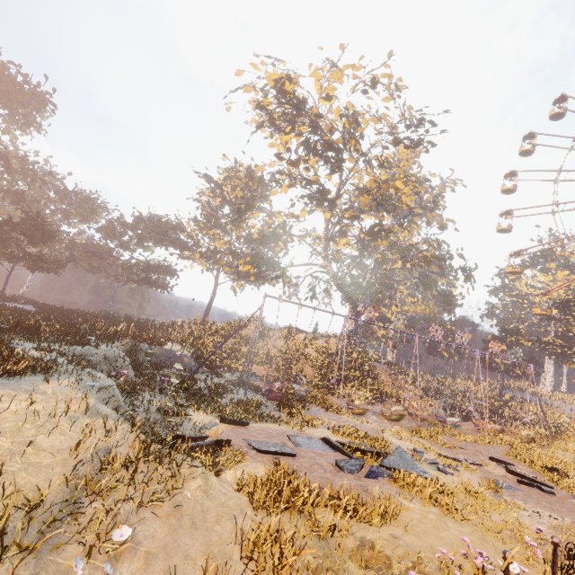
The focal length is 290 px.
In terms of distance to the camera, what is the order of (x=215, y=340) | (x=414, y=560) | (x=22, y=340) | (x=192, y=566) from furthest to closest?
1. (x=215, y=340)
2. (x=22, y=340)
3. (x=414, y=560)
4. (x=192, y=566)

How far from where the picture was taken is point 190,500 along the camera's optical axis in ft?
18.2

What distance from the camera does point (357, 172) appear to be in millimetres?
27438

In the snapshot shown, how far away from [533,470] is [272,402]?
14.0 m

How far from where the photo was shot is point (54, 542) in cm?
378

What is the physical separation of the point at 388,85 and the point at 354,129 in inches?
152

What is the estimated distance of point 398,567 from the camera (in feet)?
16.3

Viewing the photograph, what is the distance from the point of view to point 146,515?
189 inches

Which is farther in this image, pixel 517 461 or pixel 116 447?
pixel 517 461

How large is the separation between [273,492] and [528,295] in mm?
87999

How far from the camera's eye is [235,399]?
15.2 m

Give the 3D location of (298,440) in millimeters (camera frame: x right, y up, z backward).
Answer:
(430, -5869, -11016)

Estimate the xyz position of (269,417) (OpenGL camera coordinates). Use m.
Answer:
(-0.86, -6.04, -13.38)

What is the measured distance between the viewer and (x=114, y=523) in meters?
4.16

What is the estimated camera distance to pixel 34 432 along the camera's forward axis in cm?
557

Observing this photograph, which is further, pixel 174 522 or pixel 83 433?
pixel 83 433

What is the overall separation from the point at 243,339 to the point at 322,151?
2069cm

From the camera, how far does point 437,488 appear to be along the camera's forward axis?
9.29 m

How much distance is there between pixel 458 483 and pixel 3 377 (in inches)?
567

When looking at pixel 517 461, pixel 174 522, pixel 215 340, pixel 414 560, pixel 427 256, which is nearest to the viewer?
pixel 174 522

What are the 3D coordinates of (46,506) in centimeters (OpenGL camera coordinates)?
(-344, -312, -410)

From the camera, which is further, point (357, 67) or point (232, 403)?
point (357, 67)

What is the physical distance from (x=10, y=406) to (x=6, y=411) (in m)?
0.28
